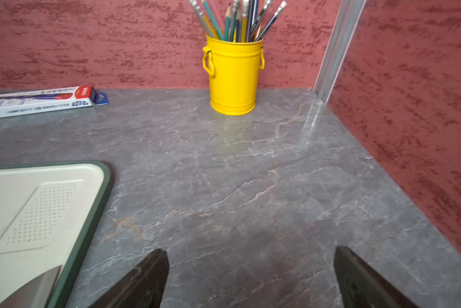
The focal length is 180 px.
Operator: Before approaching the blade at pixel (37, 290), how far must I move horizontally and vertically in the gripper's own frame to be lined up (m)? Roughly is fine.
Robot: 0.17 m to the left; 0.07 m down
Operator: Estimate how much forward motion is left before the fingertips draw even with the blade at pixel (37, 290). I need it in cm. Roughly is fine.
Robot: ~2 cm
